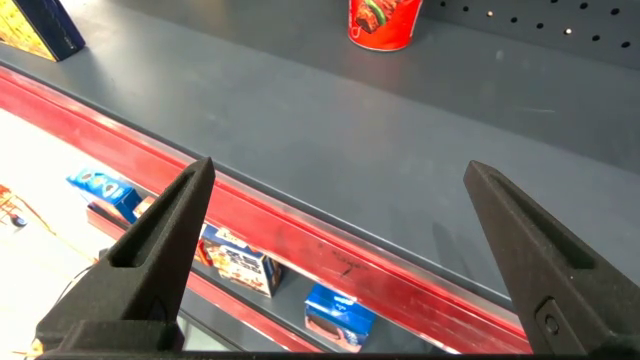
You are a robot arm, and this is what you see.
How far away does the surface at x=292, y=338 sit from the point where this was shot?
0.530 meters.

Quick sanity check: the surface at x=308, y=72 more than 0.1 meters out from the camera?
Yes.

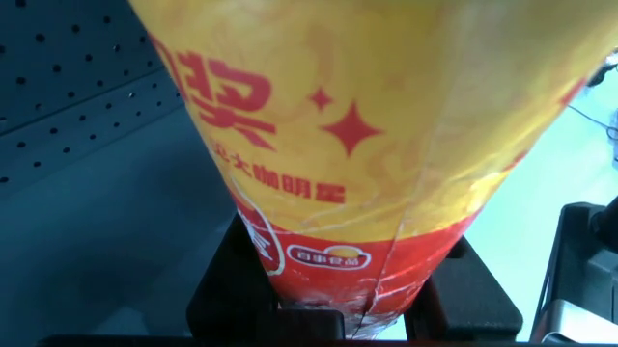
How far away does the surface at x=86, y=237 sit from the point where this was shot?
0.232 meters.

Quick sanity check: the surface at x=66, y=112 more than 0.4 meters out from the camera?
No.

